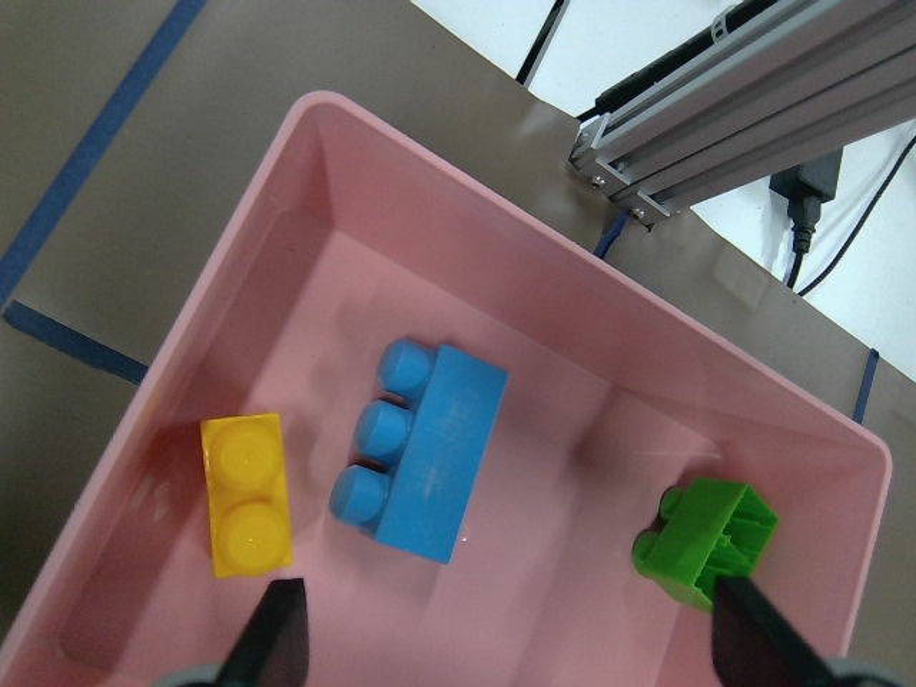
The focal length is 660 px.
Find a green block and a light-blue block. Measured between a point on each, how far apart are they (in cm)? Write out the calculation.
Green block: pixel (720, 525), depth ≈ 34.2 cm
Light-blue block: pixel (427, 444), depth ≈ 30.6 cm
Difference across the image ≈ 15.7 cm
Depth difference = 34.2 − 30.6 = 3.6 cm
Total distance = √(difference across the image² + depth difference²) = √(15.7² + 3.6²) = 16.1 cm
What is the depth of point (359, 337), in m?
0.33
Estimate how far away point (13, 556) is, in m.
0.27
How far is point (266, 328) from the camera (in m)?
0.32
